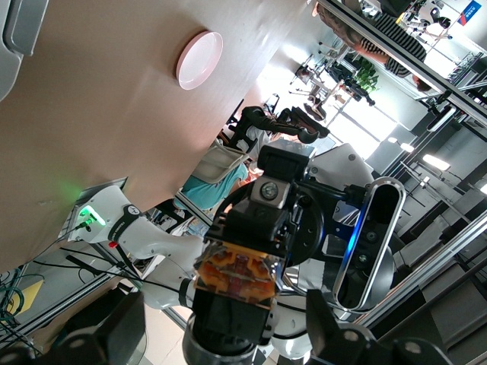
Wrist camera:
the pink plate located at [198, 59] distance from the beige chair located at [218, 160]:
120.9 cm
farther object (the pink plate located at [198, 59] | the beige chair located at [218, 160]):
The beige chair
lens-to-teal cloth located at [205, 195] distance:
190.5 cm
